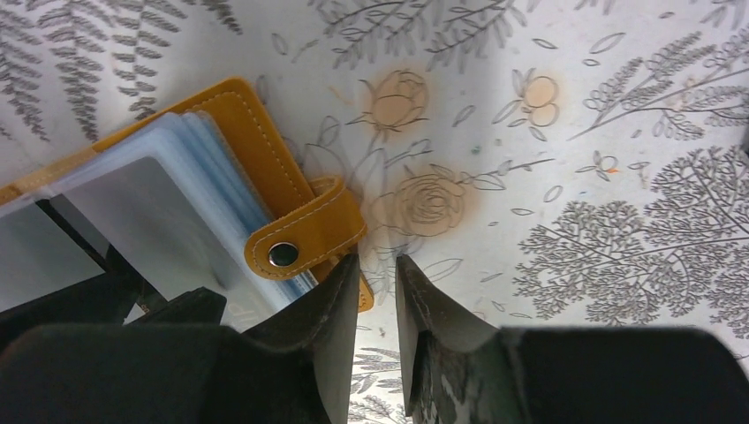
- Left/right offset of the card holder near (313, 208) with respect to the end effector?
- left by 2.0 centimeters
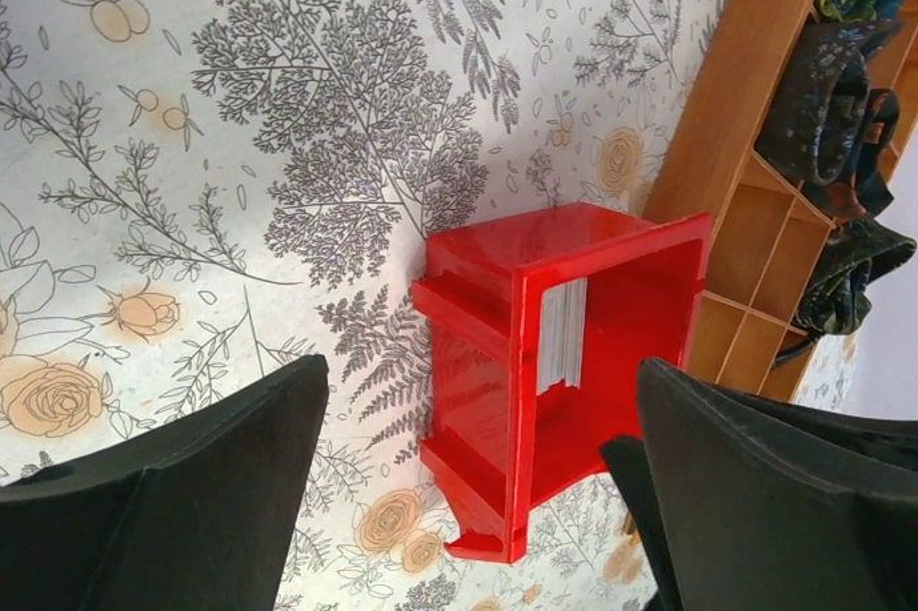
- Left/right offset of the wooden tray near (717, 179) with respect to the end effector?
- right by 13.2 centimeters
